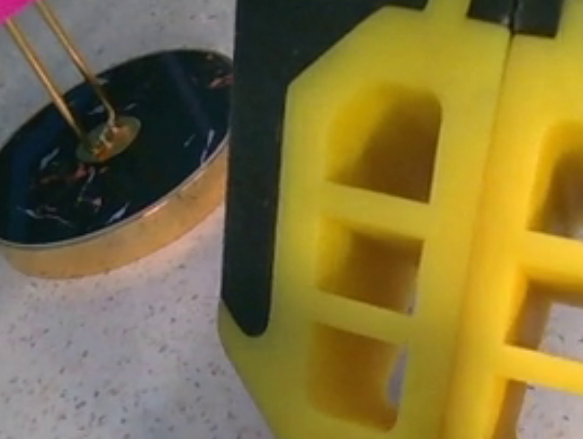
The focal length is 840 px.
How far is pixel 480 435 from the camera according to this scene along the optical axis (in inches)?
3.07

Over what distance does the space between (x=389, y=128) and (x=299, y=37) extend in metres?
0.012

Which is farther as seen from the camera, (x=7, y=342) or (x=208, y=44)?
(x=208, y=44)

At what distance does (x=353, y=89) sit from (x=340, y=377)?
0.098 feet

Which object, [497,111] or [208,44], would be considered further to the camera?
[208,44]

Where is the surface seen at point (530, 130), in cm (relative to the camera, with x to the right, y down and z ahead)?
(2.0, -0.7, 7.1)

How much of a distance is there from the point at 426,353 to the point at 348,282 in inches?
0.46

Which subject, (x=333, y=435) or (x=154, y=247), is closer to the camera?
(x=333, y=435)

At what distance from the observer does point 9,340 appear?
0.390m

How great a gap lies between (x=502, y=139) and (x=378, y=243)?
1.8cm

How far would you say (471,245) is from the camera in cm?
7.6

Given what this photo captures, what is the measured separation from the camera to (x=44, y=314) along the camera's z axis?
0.395m

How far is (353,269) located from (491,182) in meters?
0.019

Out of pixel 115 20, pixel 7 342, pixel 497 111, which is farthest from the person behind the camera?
pixel 115 20

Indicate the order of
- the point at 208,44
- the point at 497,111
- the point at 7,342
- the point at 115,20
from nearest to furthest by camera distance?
1. the point at 497,111
2. the point at 7,342
3. the point at 208,44
4. the point at 115,20

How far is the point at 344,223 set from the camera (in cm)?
8.1

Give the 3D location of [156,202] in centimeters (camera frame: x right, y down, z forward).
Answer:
(-6.0, -0.7, 39.1)

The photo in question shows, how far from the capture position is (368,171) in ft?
0.283

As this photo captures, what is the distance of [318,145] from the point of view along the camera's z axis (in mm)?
80

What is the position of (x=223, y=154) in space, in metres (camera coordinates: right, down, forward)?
(-0.031, -0.029, 0.404)

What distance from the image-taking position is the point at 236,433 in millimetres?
300

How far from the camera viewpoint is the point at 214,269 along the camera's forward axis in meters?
0.373
